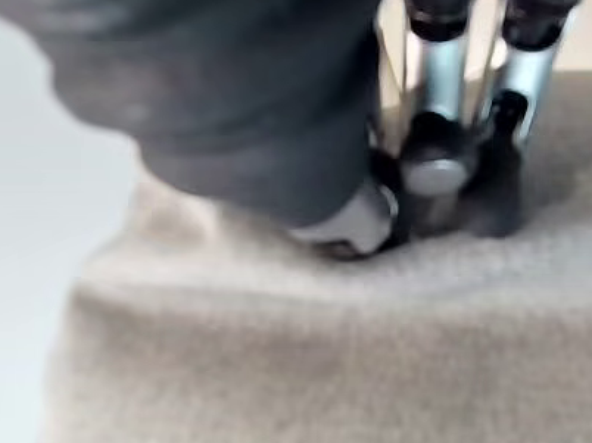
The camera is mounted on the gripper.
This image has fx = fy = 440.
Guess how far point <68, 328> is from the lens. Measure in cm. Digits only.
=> 11.1
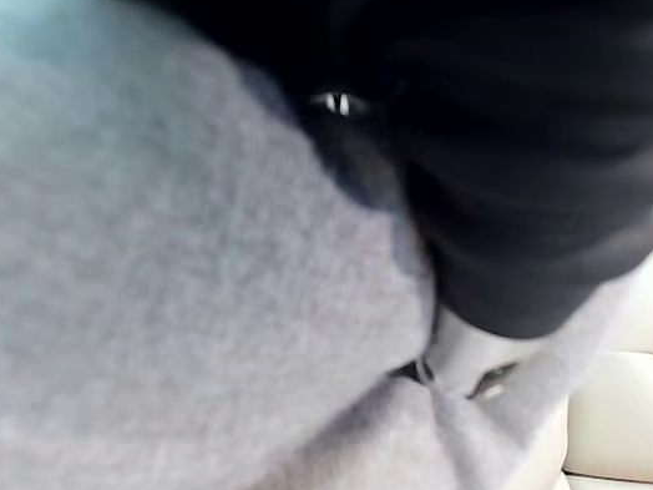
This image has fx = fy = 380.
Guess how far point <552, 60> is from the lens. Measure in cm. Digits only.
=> 4.4
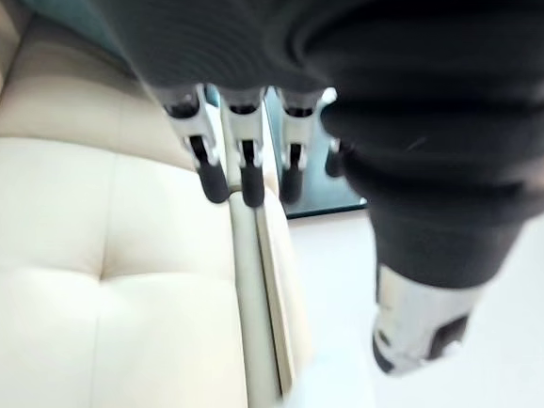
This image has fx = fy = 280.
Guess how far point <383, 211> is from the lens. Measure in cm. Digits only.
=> 6.7
